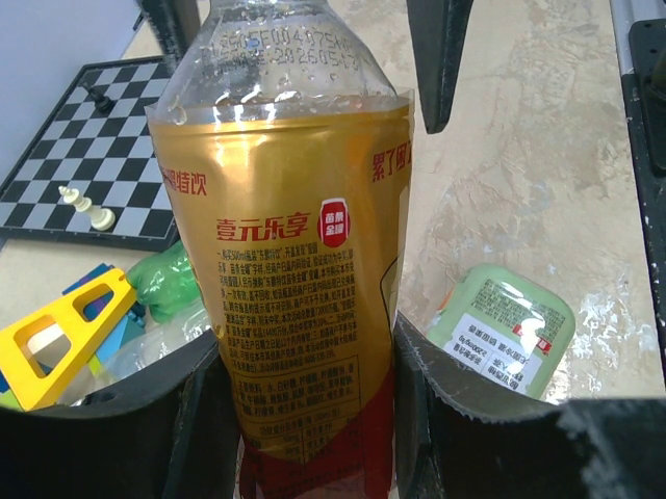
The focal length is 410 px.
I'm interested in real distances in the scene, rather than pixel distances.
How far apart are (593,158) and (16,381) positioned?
1.782 ft

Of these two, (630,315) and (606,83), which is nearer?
(630,315)

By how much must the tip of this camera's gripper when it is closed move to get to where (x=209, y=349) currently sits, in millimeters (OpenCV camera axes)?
(-23, -1, -50)

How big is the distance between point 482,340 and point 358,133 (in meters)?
0.21

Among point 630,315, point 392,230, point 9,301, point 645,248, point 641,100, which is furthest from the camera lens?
point 9,301

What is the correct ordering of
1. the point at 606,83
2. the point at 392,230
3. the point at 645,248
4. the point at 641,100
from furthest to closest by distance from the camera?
the point at 606,83 → the point at 641,100 → the point at 645,248 → the point at 392,230

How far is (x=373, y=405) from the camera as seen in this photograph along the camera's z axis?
6.9 centimetres

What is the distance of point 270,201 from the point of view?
7.4 centimetres

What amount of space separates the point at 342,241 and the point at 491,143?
0.38 meters

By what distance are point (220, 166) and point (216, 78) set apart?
0.058ft

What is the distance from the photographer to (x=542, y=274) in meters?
0.34

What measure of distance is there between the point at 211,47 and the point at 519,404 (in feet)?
0.28

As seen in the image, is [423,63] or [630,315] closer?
[423,63]

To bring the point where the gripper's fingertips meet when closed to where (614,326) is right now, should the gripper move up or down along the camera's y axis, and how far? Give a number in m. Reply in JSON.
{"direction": "down", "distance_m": 0.032}

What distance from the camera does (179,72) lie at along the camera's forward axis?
83mm

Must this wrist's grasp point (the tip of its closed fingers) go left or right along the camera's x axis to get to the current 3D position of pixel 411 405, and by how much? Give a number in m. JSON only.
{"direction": "right", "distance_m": 0.020}

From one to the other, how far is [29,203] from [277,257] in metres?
0.57

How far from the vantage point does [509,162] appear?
395 millimetres

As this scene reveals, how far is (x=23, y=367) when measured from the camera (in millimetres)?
338

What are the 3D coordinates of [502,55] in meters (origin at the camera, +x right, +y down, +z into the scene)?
(0.188, -0.229, 0.465)

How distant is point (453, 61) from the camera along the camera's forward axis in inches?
5.63

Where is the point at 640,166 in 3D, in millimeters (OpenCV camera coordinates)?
(270, -77, 360)

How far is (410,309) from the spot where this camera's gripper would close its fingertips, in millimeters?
213

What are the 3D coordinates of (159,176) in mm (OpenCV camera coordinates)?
(-209, -89, 469)

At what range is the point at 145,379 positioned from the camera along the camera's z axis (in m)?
0.08

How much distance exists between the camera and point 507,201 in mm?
376

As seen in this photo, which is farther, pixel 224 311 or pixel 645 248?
pixel 645 248
